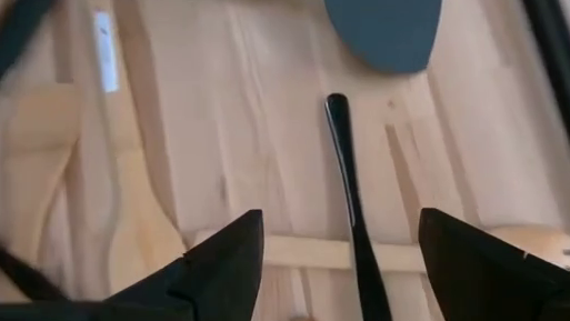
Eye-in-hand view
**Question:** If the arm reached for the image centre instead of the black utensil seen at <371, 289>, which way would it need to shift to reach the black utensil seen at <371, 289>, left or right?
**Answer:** Right.

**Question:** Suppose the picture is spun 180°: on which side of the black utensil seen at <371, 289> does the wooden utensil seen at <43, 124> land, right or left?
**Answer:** Right.

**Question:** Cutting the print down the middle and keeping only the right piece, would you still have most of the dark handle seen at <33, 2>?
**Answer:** No.

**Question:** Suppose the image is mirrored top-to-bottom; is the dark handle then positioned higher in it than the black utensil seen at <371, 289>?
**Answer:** No.

